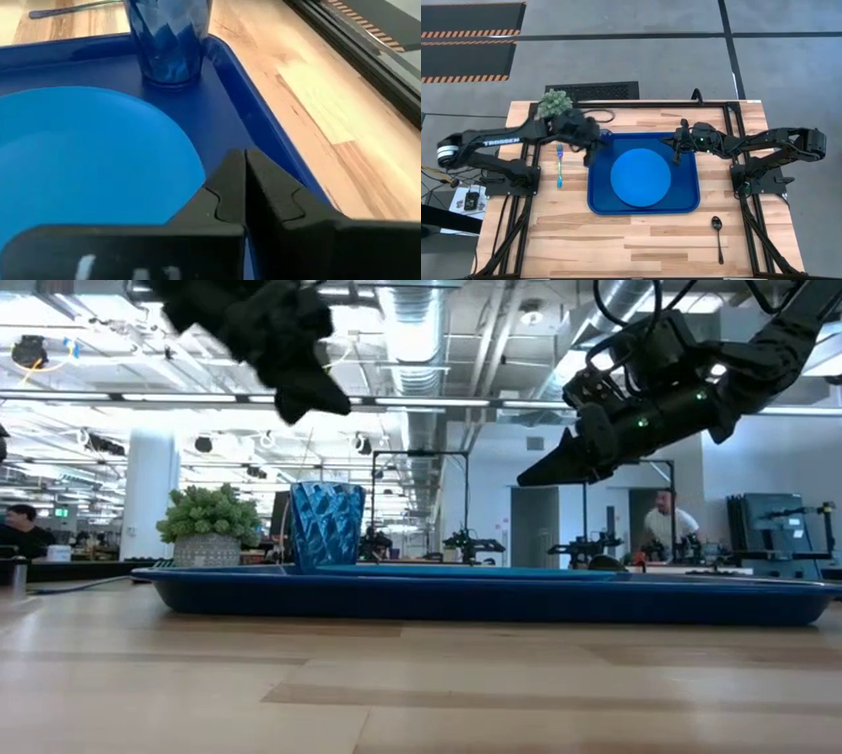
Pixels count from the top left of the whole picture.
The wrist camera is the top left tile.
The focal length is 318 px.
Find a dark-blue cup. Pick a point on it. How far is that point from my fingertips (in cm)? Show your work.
Where the fingertips would meet: pixel (238, 164), depth ≈ 10.9 cm
Dark-blue cup: pixel (167, 18), depth ≈ 27.7 cm
Forward = object depth - fingertip depth = 27.7 - 10.9 = 16.8 cm
Right of the fingertips ≈ -4.6 cm
Down from the fingertips ≈ -9.9 cm
Distance = √(forward² + right² + down²) = √(16.8² + (-4.6)² + (-9.9)²) = 20.0 cm
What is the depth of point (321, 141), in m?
0.29
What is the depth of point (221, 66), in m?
0.35
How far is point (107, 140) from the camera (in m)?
0.27
